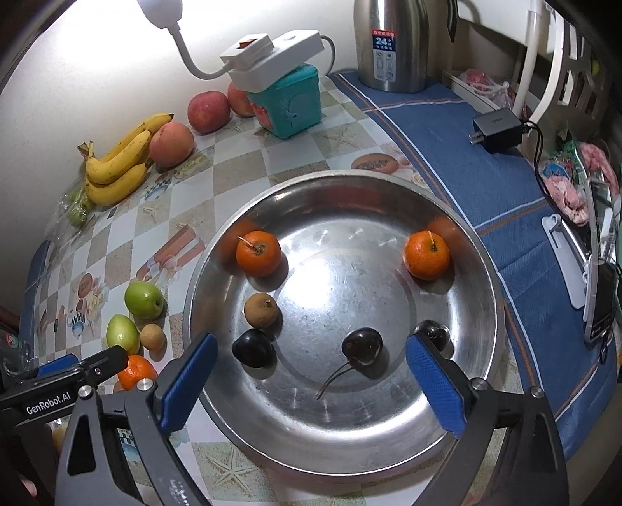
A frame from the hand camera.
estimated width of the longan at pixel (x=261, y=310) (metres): 0.026
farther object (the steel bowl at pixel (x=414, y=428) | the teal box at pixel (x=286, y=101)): teal box
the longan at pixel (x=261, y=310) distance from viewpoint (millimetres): 167
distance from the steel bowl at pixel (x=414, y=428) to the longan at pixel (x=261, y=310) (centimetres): 13.9
